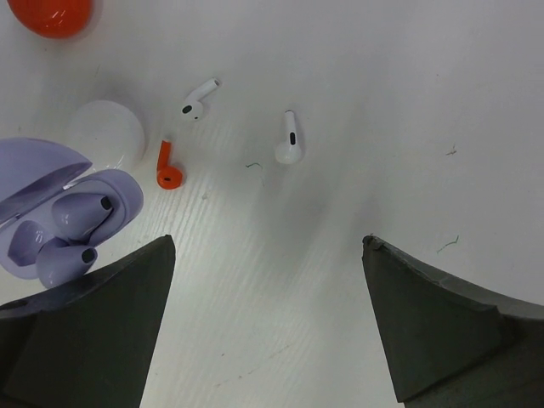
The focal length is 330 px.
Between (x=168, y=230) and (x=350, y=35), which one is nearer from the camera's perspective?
(x=350, y=35)

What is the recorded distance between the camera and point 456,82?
0.20 m

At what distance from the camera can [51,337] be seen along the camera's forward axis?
2.60 inches

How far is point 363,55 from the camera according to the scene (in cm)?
20.3

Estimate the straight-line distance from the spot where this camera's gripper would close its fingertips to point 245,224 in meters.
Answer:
0.07

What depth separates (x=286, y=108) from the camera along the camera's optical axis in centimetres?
21.1

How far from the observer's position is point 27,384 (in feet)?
0.21

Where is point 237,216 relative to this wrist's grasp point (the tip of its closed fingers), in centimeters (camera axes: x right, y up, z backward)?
(-2.1, 0.9, -7.3)

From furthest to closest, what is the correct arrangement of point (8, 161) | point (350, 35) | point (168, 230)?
point (168, 230) → point (350, 35) → point (8, 161)

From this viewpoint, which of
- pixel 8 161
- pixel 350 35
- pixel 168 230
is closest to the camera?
pixel 8 161

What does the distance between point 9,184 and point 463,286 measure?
0.12 m

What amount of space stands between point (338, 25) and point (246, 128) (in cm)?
8.4

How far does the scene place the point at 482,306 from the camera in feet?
0.23

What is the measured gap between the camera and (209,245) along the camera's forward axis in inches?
8.94

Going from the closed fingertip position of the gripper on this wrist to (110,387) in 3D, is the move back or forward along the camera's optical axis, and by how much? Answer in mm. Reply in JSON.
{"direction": "back", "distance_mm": 59}

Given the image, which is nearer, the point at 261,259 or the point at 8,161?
the point at 8,161

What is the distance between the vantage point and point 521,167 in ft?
0.66

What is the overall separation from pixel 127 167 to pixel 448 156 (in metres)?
0.20

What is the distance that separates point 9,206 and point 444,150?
21.6 cm

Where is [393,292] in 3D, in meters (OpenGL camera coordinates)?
(0.041, -0.030, -0.112)

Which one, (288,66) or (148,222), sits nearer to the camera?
(288,66)

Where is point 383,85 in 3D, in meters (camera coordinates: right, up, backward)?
(0.069, 0.074, -0.204)

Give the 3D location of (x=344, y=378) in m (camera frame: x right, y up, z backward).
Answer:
(0.051, -0.121, -0.231)

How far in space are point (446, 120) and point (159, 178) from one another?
18.4cm

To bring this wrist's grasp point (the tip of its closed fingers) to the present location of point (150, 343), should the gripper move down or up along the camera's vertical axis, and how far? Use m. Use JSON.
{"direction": "down", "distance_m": 0.034}

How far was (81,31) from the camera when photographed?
0.22 metres

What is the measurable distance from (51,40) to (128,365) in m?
0.22
